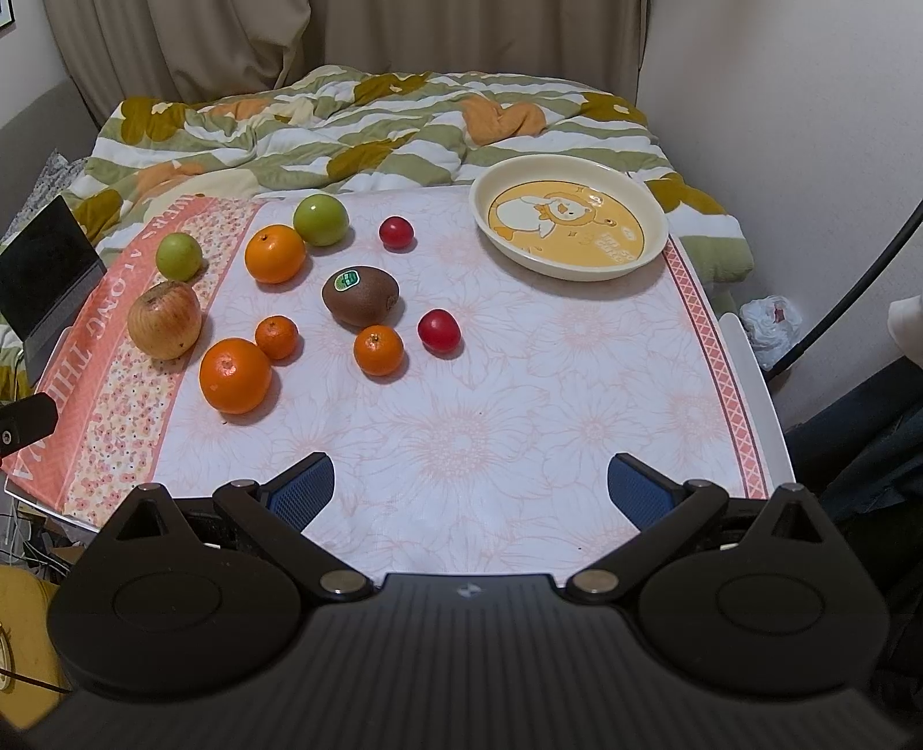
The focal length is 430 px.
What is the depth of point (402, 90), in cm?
109.3
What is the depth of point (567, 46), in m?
1.219
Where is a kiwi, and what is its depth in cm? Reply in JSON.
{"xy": [360, 295], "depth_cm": 32.2}
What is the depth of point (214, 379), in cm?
27.5
